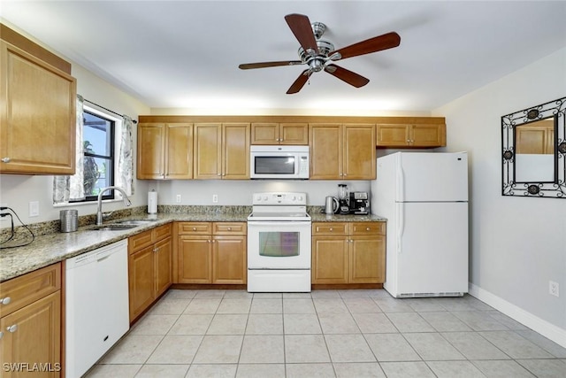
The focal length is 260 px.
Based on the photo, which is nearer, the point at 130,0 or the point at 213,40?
the point at 130,0

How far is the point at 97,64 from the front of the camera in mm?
2441

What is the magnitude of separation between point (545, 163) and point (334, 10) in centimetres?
227

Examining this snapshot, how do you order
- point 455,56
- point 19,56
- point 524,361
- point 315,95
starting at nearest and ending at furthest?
point 19,56 → point 524,361 → point 455,56 → point 315,95

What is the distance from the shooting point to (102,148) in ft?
9.98

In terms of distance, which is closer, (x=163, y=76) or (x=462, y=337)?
(x=462, y=337)

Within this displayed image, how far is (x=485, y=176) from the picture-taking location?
114 inches

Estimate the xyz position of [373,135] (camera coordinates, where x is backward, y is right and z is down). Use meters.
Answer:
(-3.53, 1.25, -0.74)

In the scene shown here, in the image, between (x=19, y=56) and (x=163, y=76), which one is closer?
(x=19, y=56)

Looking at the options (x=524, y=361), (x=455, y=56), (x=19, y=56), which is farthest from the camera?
(x=455, y=56)

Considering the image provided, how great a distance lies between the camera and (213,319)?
2529 millimetres

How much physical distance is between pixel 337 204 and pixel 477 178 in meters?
1.69

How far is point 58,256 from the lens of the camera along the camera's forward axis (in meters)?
1.48

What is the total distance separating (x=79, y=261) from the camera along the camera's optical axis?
63.7 inches

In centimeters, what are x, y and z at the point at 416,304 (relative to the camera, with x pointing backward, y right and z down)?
(-285, 148, 129)

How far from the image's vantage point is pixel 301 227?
125 inches

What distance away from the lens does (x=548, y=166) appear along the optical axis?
2234 millimetres

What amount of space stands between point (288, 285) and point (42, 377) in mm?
2227

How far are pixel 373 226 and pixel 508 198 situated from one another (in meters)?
1.36

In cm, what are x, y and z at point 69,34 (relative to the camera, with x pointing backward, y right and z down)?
(-198, -165, -120)

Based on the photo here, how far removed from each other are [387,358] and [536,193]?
1.99 metres

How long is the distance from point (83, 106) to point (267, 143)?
79.7 inches

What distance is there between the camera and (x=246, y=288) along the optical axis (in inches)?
129
